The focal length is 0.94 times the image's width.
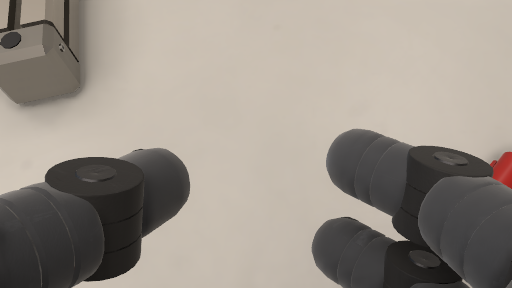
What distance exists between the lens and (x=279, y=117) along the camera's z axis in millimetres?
328

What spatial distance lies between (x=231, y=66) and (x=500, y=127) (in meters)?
0.186

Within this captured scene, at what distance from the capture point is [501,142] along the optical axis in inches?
11.92

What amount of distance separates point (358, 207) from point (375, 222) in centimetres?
1.3

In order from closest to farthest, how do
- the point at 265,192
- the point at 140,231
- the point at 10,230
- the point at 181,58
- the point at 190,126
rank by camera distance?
1. the point at 10,230
2. the point at 140,231
3. the point at 265,192
4. the point at 190,126
5. the point at 181,58

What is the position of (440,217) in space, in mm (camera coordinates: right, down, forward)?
(42, 17, 111)

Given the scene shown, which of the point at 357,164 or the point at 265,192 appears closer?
the point at 357,164

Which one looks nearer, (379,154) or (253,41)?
(379,154)

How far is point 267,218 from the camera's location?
29.5cm

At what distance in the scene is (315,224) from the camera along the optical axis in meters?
0.290

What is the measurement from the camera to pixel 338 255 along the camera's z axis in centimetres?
14.6

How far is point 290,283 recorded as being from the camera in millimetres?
275

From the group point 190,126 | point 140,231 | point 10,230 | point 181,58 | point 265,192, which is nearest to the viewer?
point 10,230

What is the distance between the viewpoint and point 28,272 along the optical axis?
3.83 inches

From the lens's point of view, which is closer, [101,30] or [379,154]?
[379,154]

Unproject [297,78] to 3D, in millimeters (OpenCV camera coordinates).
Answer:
(29, -46, 342)

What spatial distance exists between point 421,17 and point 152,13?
0.208 meters

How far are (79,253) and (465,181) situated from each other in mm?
90

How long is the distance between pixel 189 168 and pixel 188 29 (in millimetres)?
121

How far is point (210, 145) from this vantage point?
0.324m

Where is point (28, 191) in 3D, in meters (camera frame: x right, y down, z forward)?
(-0.051, 0.011, 0.108)

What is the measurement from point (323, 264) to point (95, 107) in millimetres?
250

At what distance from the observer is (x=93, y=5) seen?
39.9cm
